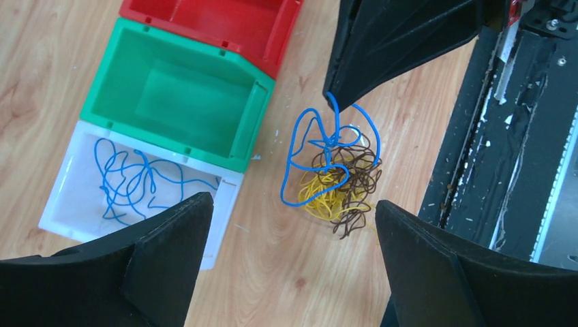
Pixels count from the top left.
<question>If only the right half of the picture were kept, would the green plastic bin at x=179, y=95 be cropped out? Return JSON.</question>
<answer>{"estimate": "yes"}</answer>
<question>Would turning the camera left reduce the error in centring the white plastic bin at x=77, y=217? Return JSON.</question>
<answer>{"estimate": "yes"}</answer>
